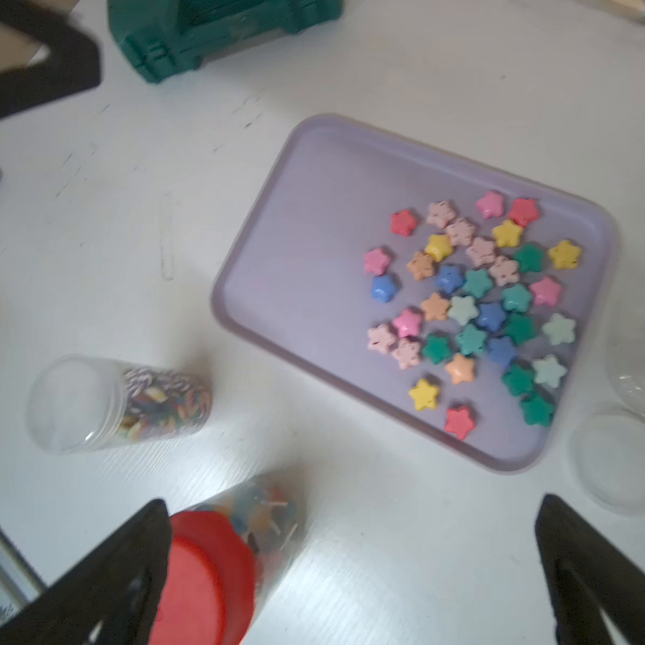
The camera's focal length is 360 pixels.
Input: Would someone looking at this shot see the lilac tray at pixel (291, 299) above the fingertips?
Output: yes
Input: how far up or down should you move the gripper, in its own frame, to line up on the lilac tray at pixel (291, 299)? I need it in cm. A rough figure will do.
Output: 5cm down
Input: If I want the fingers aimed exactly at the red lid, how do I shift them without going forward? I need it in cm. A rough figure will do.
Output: 7cm to the left, then 11cm down
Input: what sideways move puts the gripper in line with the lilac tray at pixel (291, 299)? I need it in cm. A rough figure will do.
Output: 5cm to the left
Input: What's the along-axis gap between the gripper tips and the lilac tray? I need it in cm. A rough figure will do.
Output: 24cm
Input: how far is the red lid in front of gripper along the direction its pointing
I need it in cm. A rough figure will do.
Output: 3cm
